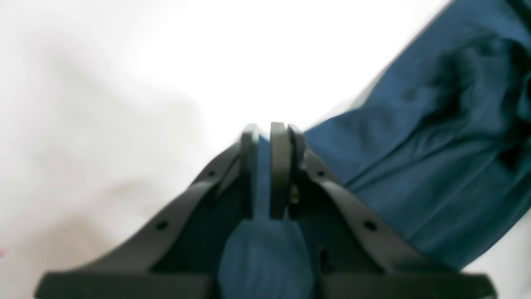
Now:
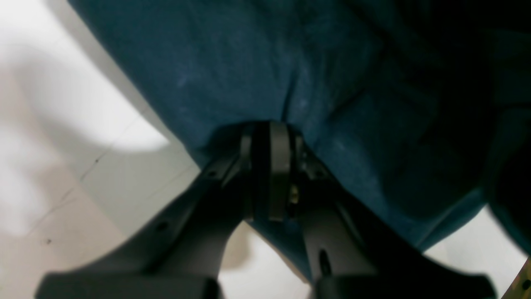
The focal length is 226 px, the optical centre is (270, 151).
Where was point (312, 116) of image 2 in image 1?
[414, 175]
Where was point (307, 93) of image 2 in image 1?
[412, 163]
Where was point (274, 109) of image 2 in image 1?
[392, 170]
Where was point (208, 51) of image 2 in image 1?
[363, 140]
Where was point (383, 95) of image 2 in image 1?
[463, 167]
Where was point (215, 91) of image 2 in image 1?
[363, 159]
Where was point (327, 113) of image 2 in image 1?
[423, 175]
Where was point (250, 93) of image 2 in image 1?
[380, 161]
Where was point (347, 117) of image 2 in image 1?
[436, 178]
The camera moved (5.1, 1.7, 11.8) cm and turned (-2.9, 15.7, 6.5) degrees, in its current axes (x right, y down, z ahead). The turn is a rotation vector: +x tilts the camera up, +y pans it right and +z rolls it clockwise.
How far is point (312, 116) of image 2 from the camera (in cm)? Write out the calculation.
In image 1: (414, 175)
Lens distortion: small
Corrected for the turn = (414, 175) rotated by (2.9, -15.7, -6.5) degrees = (339, 150)
Shift in y = 150 − 116 = 34 px
Pixels from centre = 150 − 151 = -1 px
Depth = (focal length × move down − pixels from centre × move ahead) / shift = (226 × 1.7 − (-1) × 11.8) / 34 = (384.2 − (-11.8)) / 34 = 396 / 34 = 11.6 cm
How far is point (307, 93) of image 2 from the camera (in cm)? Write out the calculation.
In image 1: (412, 163)
Lens distortion: small
Corrected for the turn = (412, 163) rotated by (2.9, -15.7, -6.5) degrees = (337, 140)
Shift in y = 140 − 93 = 47 px
Pixels from centre = 140 − 151 = -11 px
Depth = (focal length × move down − pixels from centre × move ahead) / shift = (226 × 1.7 − (-11) × 11.8) / 47 = (384.2 − (-129.8)) / 47 = 514 / 47 = 10.9 cm
